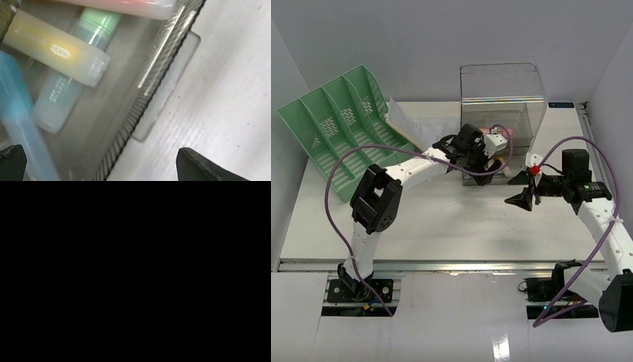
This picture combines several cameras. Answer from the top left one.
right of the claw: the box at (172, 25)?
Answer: Yes
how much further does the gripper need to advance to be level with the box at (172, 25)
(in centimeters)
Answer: Roughly 10.9 cm
